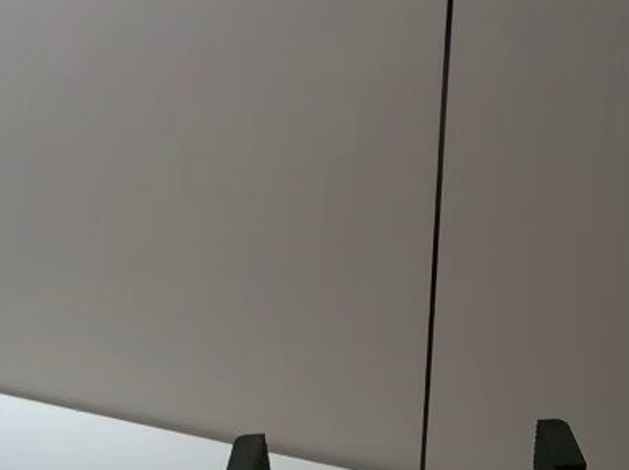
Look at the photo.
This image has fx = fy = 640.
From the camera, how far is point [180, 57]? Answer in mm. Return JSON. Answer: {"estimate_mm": 566}
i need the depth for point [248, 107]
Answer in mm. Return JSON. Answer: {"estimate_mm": 550}
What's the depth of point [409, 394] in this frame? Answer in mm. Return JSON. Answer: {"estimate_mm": 547}
